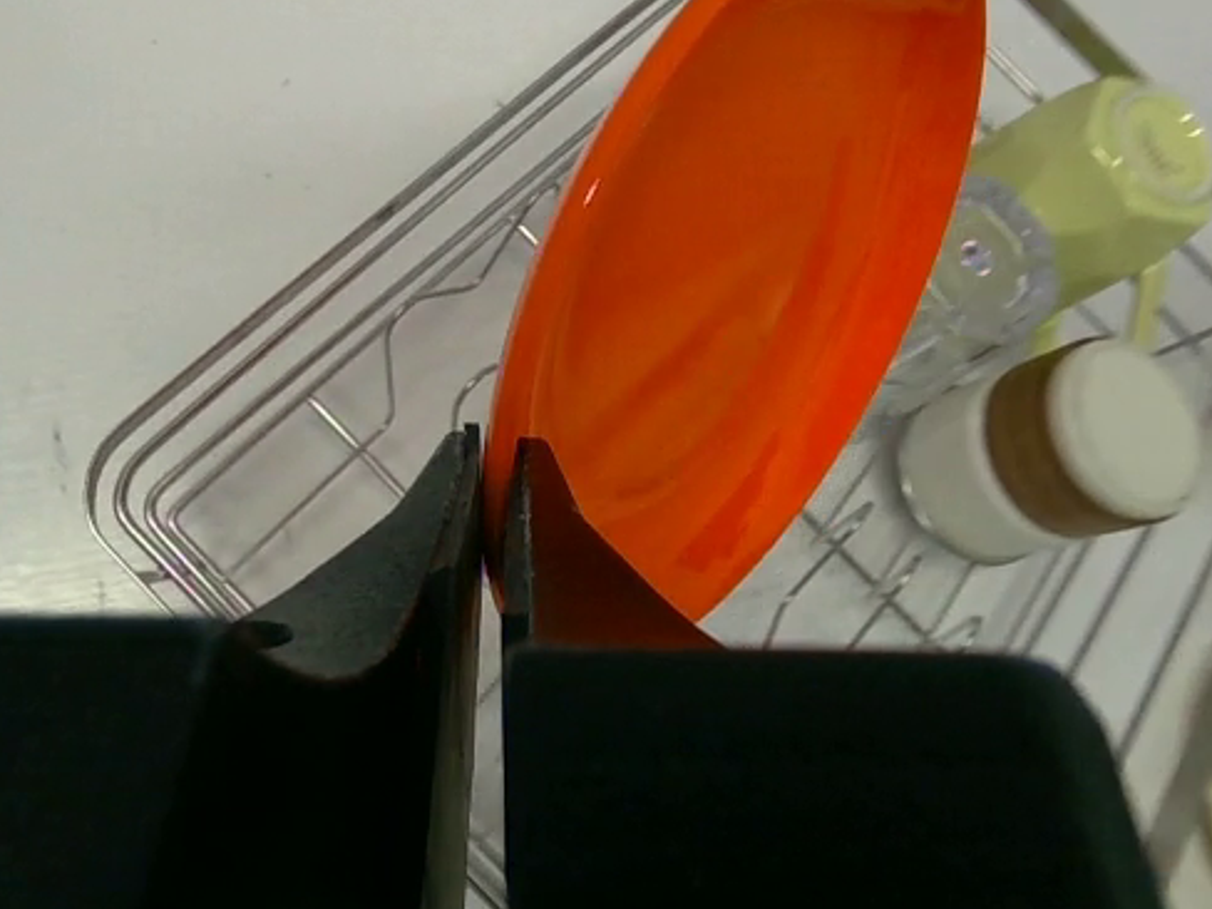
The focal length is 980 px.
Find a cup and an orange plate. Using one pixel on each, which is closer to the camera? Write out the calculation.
Cup: at (1076, 445), depth ~ 32.9 cm
Orange plate: at (738, 249), depth ~ 19.7 cm
Depths: 19.7 < 32.9
Closer to the camera: orange plate
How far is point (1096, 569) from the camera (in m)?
0.451
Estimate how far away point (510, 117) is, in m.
0.429
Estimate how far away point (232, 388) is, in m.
0.359
